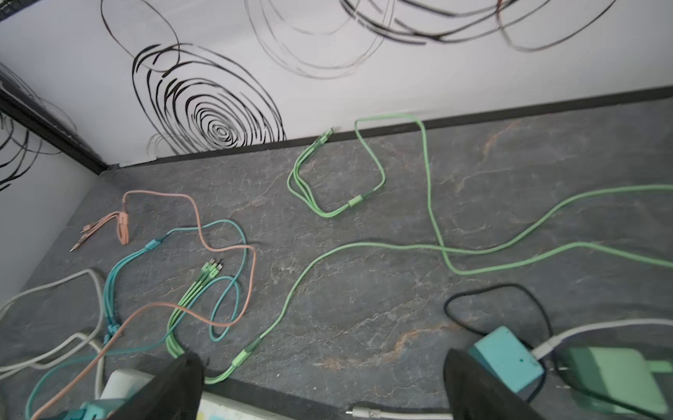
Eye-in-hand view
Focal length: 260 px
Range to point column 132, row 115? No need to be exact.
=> 56 cm, roughly.
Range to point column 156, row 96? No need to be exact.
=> 51 cm, roughly.
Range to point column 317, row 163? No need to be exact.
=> 45 cm, roughly.
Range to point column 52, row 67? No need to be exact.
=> 49 cm, roughly.
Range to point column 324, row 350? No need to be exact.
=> 29 cm, roughly.
